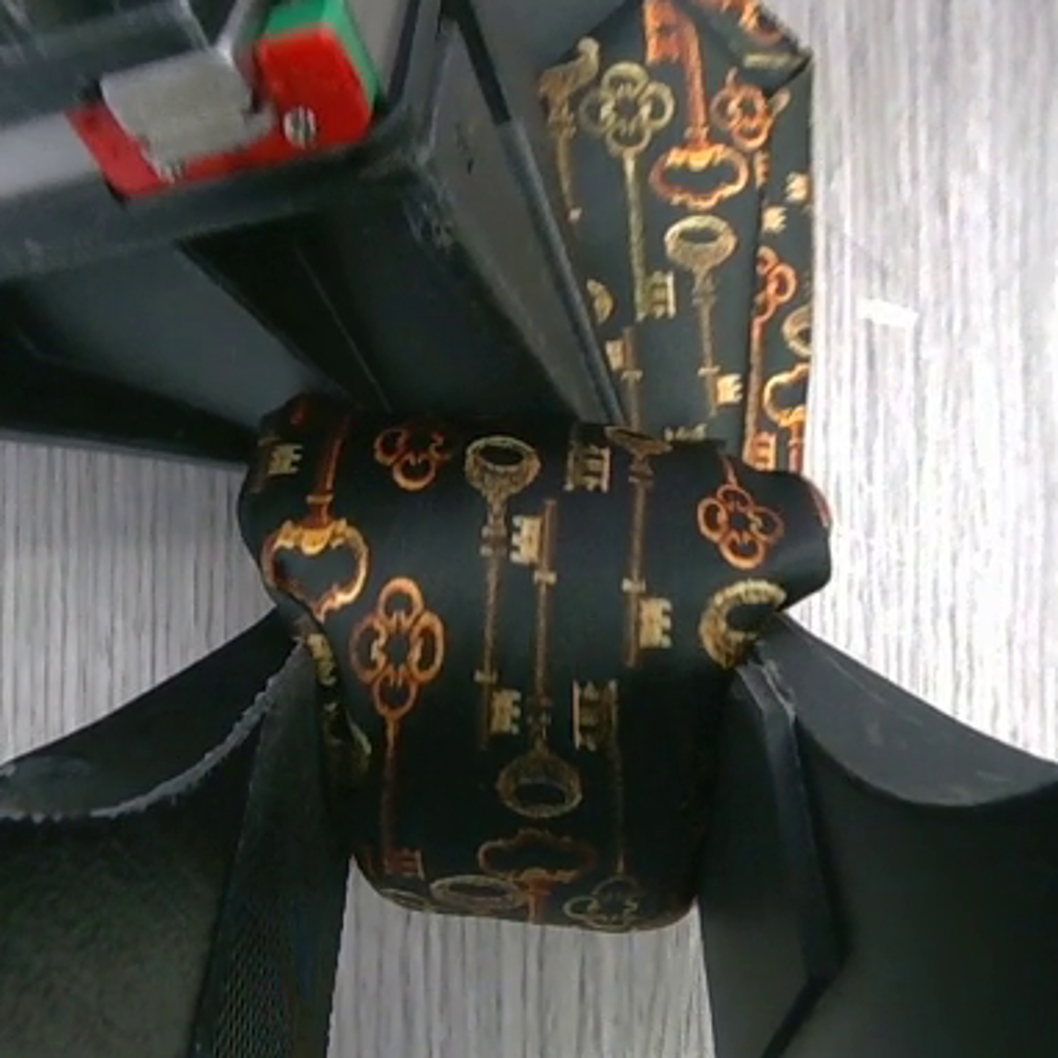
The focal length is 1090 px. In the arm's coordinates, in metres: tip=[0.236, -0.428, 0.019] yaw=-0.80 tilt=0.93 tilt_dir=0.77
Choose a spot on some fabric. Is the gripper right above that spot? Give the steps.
Fabric: pixel (530, 599)
Going straight down, the gripper lands at: (534, 565)
Gap right in the image ≈ 0.000 m
Gap up in the image ≈ -0.001 m
Image right, in the arm's axes = (cos(yaw), sin(yaw)) = (cos(-0.80), sin(-0.80)) = (0.697, -0.717)
Image up, in the arm's axes = (-sin(yaw), cos(yaw)) = (0.717, 0.697)
Move = gap right × image right + gap up × image up = 0.000 × (0.697, -0.717) + (-0.001) × (0.717, 0.697) = (-0.001, -0.001) m
New position = tip + move = (0.236, -0.428) + (-0.001, -0.001) = (0.235, -0.429) m
Length of the move = √((-0.001)² + (-0.001)²) = 0.001 m
Lined up (within 0.02 m)? 0.001 < 0.02, so yes
